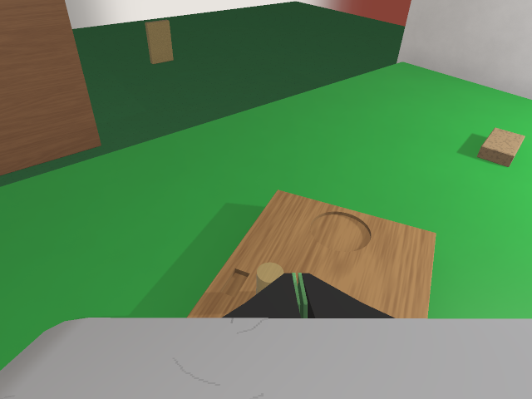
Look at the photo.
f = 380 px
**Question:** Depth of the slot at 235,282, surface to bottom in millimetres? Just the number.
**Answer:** 4

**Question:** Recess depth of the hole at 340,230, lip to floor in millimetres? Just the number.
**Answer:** 3

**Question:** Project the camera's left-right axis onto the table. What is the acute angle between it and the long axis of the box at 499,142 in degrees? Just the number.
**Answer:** 51

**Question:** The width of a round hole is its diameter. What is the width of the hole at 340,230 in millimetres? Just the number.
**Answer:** 47

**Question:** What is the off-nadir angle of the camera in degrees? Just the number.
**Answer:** 53

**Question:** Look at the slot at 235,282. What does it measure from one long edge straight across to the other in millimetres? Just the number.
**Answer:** 11

